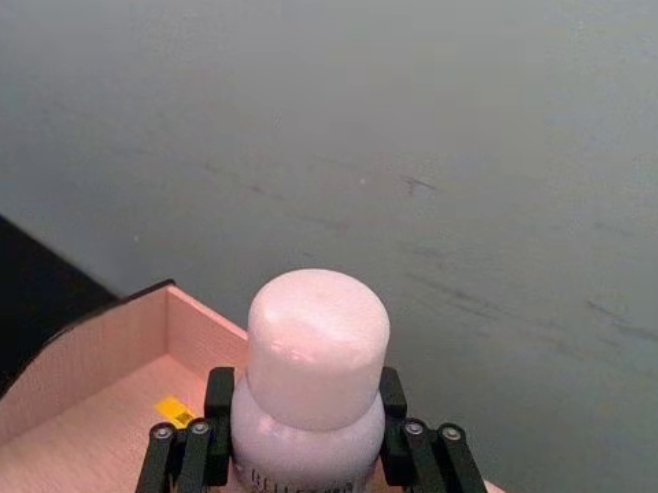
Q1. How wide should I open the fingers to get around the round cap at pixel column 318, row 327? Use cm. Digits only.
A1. 3.1

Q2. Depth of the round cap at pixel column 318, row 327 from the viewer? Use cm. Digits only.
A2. 12.0

